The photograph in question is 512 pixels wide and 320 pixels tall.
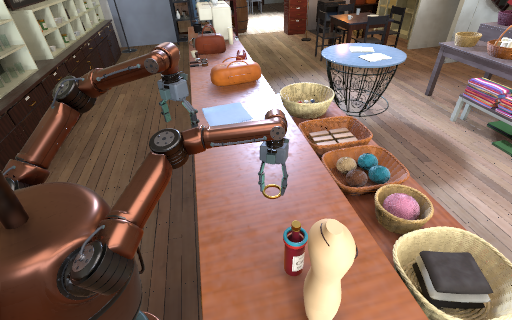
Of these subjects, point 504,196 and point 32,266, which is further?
point 504,196

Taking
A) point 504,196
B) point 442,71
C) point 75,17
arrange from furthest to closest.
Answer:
1. point 442,71
2. point 75,17
3. point 504,196

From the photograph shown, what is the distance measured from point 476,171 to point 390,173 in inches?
70.20

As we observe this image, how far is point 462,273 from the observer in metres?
0.993

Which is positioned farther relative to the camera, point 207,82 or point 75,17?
point 75,17

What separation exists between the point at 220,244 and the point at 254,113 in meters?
1.128

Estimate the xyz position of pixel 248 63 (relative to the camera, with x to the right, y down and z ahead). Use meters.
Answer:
(-0.066, -0.855, 2.448)

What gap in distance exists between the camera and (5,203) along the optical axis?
637mm

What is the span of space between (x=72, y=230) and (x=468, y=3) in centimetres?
643.0

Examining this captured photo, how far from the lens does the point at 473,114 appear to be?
12.050ft

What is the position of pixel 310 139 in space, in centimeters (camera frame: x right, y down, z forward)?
(39.5, -14.9, 200.3)

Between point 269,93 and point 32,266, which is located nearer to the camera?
point 32,266

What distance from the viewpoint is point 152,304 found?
5.956 feet

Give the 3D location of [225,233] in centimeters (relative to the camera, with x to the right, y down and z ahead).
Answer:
(-12.5, 30.2, 113.6)

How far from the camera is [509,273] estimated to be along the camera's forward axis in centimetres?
101.8

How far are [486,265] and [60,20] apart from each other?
551.3cm

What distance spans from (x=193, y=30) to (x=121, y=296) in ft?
14.442

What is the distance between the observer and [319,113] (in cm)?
224.6

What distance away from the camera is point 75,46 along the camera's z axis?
4.201 meters

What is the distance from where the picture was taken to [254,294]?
0.926m

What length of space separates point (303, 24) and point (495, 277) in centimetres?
774.5

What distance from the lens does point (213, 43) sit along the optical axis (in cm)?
320.1

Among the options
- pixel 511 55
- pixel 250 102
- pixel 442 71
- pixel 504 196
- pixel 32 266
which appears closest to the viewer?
pixel 32 266
